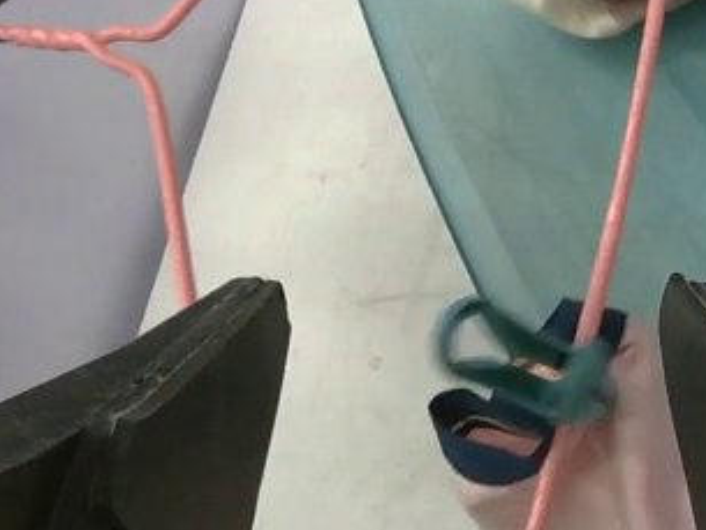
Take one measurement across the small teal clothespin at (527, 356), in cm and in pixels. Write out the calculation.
Real size ≈ 1.7 cm
Edge pixels: (512, 401), (537, 331)
Size in the image = √((537 - 512)² + (401 - 331)²) = 74 px
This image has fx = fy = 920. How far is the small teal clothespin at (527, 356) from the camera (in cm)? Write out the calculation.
Distance from the camera = focal length × real size / size in the image = 920 × 1.7 / 74 = 21.1 cm
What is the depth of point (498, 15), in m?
0.440
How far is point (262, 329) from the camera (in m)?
0.135
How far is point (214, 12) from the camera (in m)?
0.706
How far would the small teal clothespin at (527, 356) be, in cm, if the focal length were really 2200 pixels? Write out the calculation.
Distance from the camera = focal length × real size / size in the image = 2200 × 1.7 / 74 = 50.5 cm
